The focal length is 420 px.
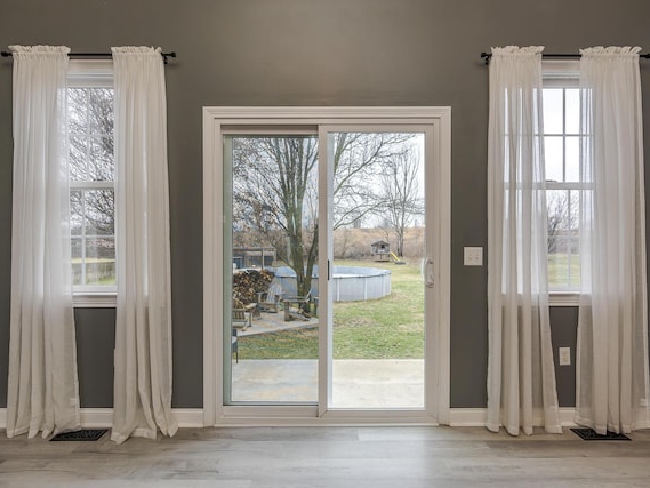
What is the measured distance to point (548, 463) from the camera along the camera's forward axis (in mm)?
2342

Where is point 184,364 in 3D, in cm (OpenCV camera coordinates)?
(-95, 81, 282)

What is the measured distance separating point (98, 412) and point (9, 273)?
1.10m

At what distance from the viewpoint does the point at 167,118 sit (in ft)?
9.12

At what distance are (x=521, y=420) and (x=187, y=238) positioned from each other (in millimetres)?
2490

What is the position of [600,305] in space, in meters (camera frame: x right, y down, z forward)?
(1.78, 0.40, 2.70)

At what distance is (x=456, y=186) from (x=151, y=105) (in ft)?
6.76

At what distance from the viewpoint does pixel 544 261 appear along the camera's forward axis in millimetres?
2684

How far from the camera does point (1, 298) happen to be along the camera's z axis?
9.21 feet

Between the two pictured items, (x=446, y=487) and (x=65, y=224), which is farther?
(x=65, y=224)

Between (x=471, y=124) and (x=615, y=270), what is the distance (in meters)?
1.32

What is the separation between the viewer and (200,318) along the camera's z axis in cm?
282

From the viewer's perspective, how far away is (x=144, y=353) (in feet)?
8.73

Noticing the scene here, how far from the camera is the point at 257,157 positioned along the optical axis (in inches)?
114

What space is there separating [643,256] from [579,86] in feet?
3.89

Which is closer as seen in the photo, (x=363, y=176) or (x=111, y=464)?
(x=111, y=464)

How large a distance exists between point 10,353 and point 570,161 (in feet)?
12.9

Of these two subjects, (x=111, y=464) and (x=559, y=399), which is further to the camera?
(x=559, y=399)

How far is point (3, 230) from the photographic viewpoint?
2.80m

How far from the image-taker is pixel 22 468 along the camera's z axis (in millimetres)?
2307

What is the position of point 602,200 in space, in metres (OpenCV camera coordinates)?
(1.80, -0.28, 2.71)
